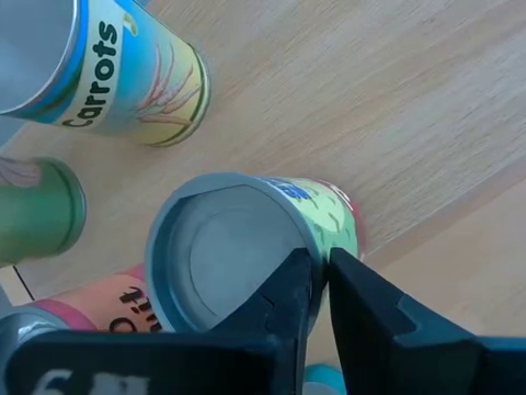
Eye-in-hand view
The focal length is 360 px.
In the gripper's forward direction, the gap from the tips to the can @ (x=7, y=202) measures 3.0 inches.
In the left-right direction, the can @ (x=7, y=202) is displaced from the claw by 6.1 inches left.
